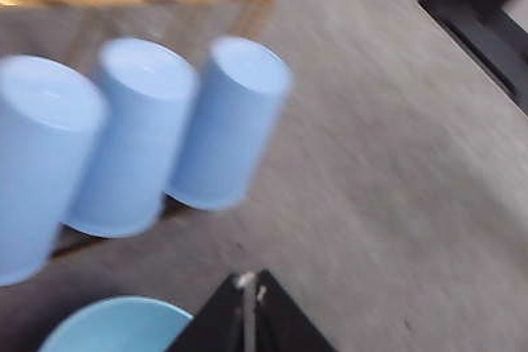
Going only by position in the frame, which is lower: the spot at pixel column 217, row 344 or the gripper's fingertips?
the spot at pixel column 217, row 344
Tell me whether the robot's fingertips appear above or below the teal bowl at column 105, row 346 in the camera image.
above
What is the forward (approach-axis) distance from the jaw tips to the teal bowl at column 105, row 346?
7.5 in
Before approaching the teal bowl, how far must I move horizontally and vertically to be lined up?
3.4 in to the left, 6.6 in down
